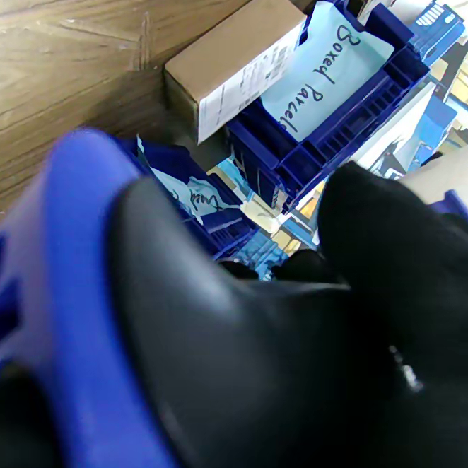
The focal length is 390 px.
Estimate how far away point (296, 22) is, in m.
0.33
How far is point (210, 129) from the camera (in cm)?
37.1
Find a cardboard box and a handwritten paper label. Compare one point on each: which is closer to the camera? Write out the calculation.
Cardboard box: pixel (226, 68), depth ≈ 31.5 cm
Handwritten paper label: pixel (339, 57), depth ≈ 42.1 cm
Compare the depths: 31.5 < 42.1
Answer: cardboard box
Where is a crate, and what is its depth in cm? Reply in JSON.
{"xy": [283, 165], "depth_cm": 42.0}
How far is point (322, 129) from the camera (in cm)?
41.3
